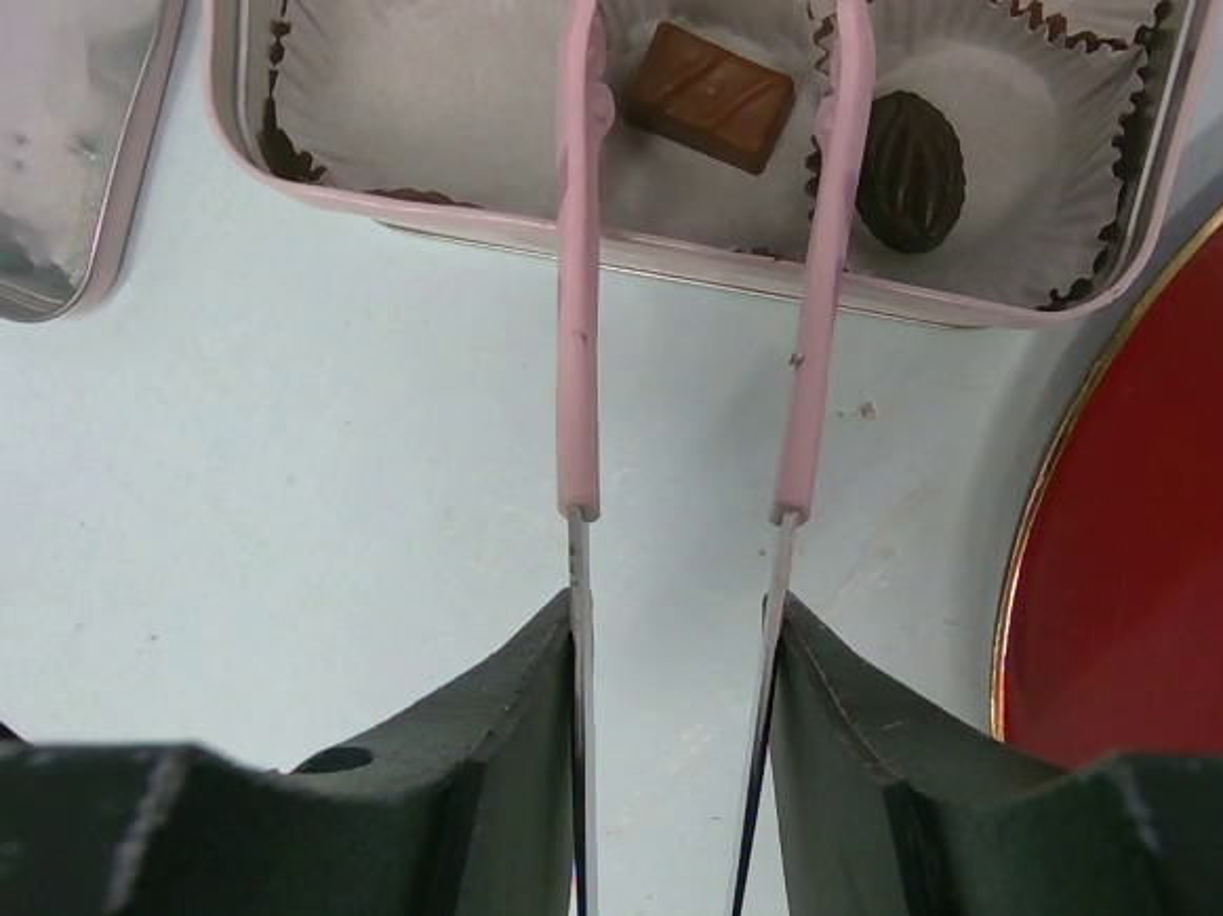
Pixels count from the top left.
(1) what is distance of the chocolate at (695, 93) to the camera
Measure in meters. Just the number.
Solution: 0.182
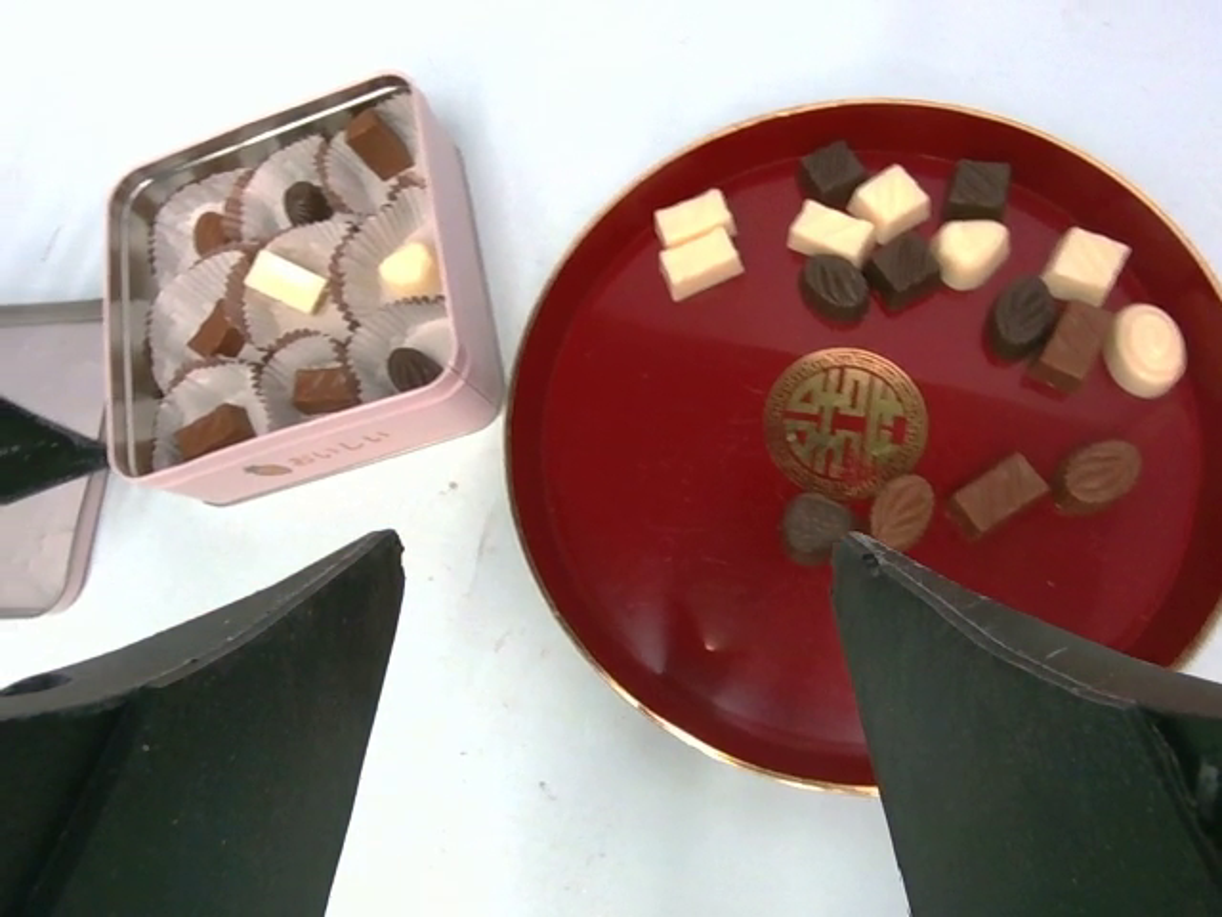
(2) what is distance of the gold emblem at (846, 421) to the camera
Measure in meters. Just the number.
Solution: 0.329
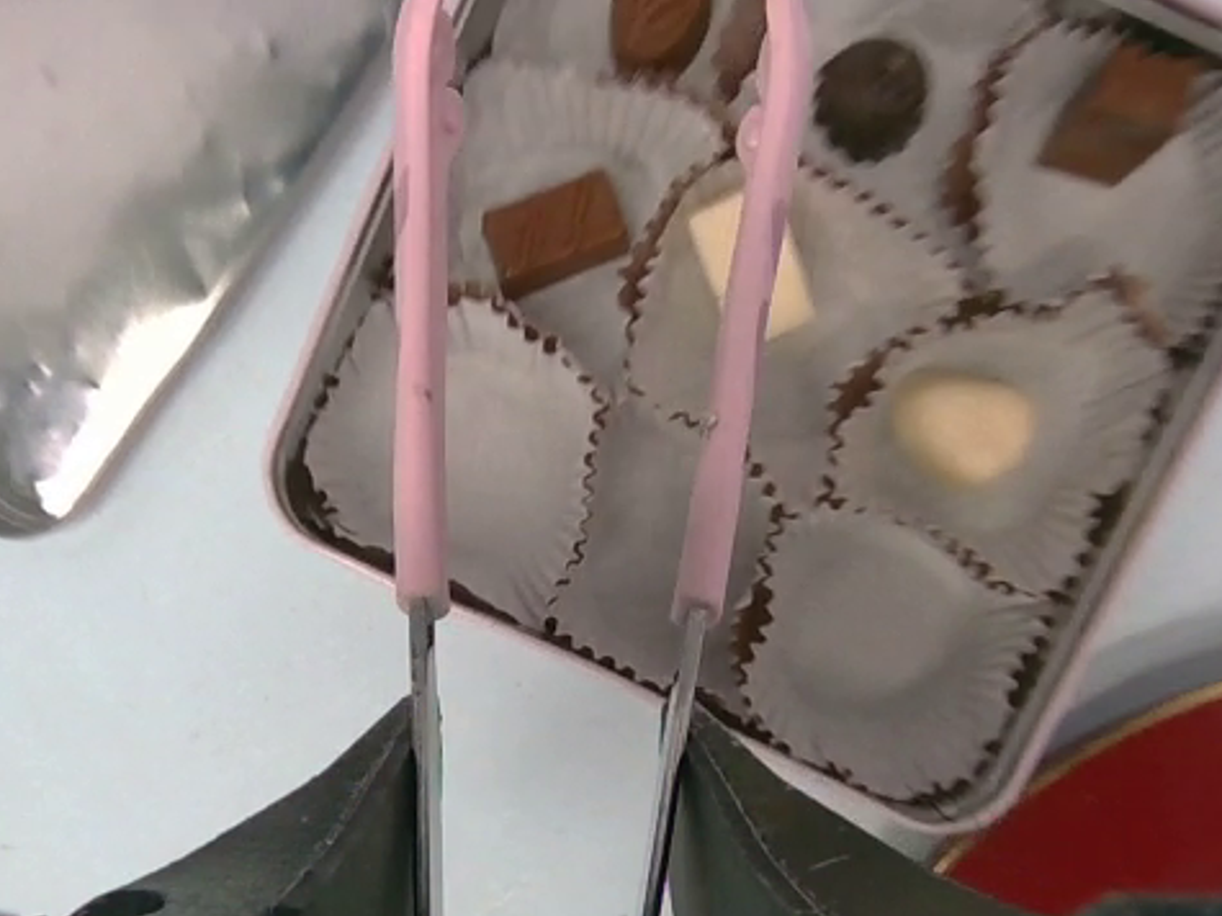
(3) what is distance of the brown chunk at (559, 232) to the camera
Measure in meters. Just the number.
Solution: 0.247
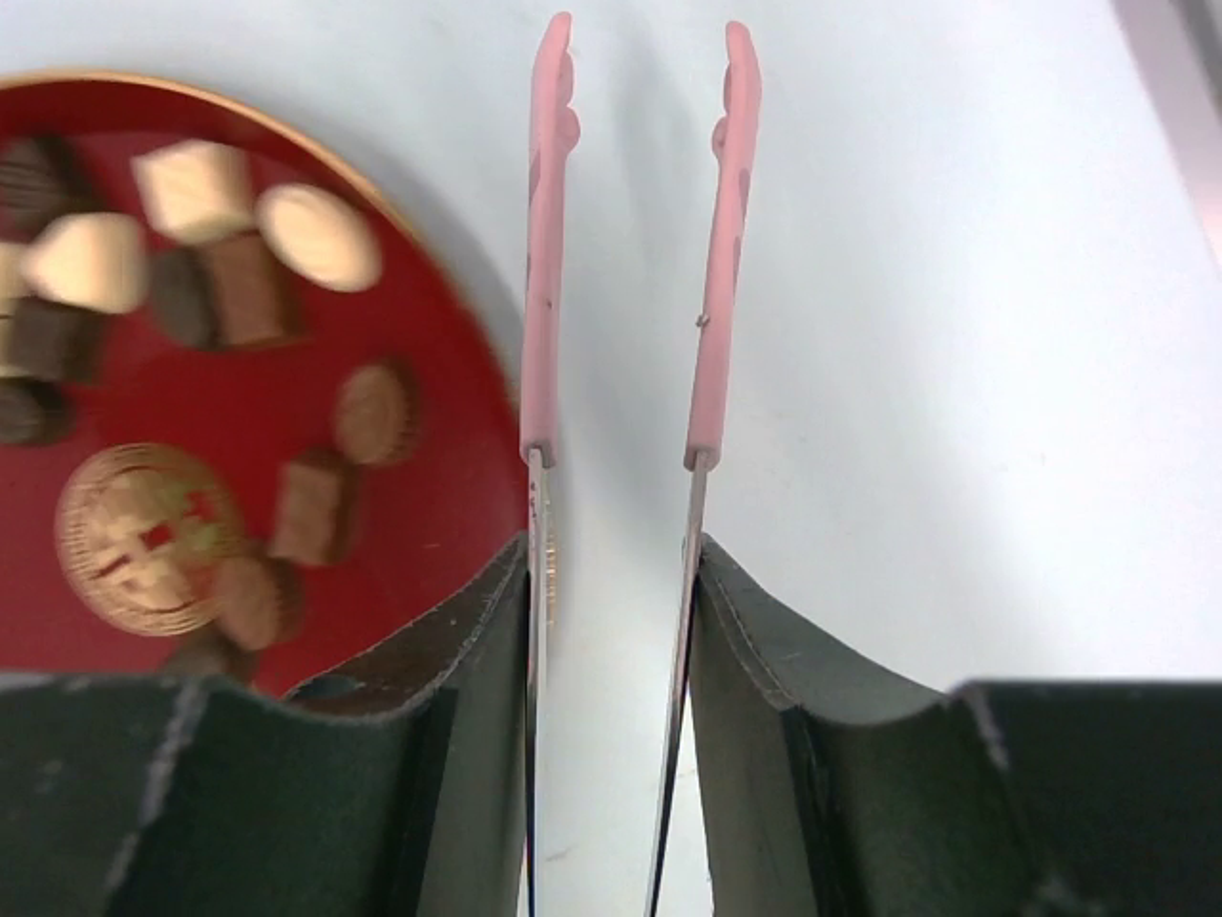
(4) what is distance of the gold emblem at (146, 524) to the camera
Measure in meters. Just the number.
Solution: 0.263
